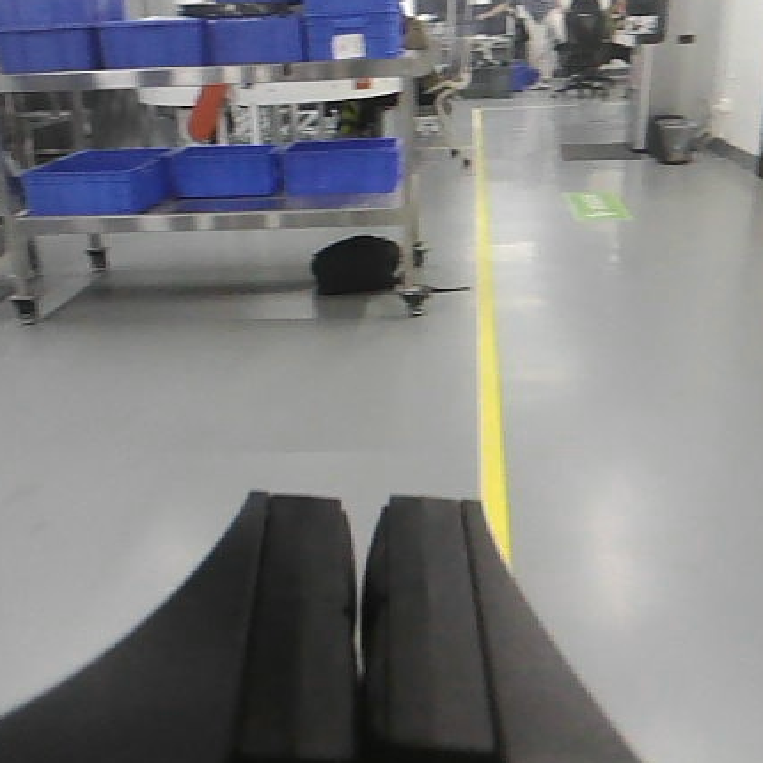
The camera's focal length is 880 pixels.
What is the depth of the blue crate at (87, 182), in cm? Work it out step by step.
True span ~ 53.7 cm
Opposite edges: (24, 184), (169, 180)
Span in pixels = sqrt((169 - 24)**2 + (184 - 180)**2) = 145 px
Distance from the camera = focal length * true span / span in pixels = 880 * 53.7 / 145 = 325.9 cm
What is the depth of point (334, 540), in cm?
10.6
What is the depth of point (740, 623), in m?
1.464
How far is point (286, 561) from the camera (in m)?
0.102
